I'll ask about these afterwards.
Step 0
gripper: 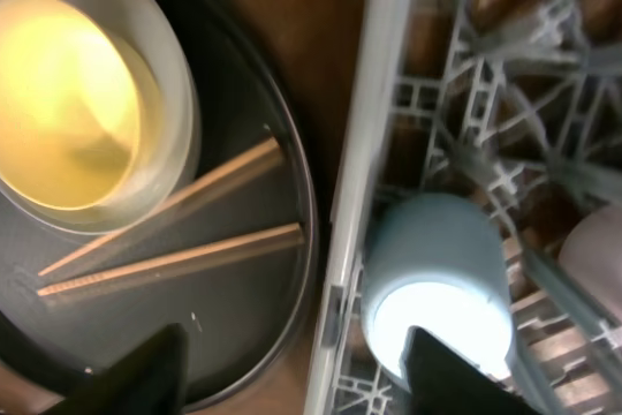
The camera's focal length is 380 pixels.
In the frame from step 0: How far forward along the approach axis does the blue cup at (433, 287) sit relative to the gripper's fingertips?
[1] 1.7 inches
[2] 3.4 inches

[1] 1.7 inches

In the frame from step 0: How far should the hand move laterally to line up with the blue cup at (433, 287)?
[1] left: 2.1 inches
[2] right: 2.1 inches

[2] right: 2.1 inches

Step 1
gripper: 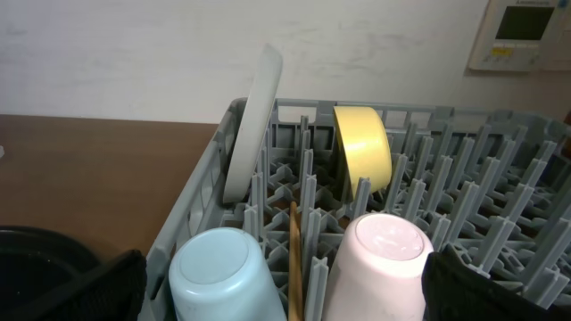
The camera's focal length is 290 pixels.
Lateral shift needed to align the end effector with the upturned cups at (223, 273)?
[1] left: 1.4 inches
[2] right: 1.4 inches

[1] left: 1.4 inches

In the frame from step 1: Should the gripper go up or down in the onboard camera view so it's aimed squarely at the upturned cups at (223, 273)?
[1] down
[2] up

[1] down

